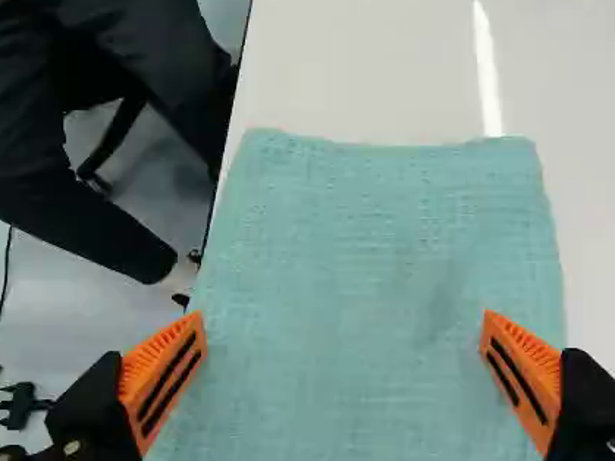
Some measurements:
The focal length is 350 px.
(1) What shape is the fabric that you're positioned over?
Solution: It looks roughly rectangular, with slightly rounded corners at the far end.
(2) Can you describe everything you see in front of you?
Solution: A teal cloth lies spread out on a white, shiny tabletop, with two orange gripper fingers reaching in from the lower left and lower right. On the left, past the table's edge, someone in dark trousers is near a pale floor with some dark objects on it.
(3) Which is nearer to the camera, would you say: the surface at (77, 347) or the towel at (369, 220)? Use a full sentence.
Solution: Of the surface at (77, 347) and the towel at (369, 220), the shallower in depth is the towel at (369, 220).
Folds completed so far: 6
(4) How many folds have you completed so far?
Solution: I have completed 6 folds so far.
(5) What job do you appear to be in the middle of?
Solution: I seem to be handling a cloth on a table, perhaps to fold it or smooth it out.
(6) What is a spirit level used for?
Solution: It is used to check whether a surface is perfectly horizontal or vertical.
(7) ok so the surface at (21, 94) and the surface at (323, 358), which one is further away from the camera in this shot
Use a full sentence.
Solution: Of the surface at (21, 94) and the surface at (323, 358), the more distant from the viewpoint is the surface at (21, 94).
